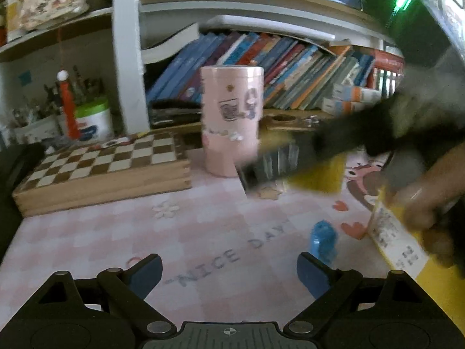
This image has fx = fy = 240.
1. In this image, is the tall pink canister @ (232, 89) narrower than 63 millimeters?
no
2. What distance separates the tall pink canister @ (232, 89) from the camera?
About 294 millimeters.
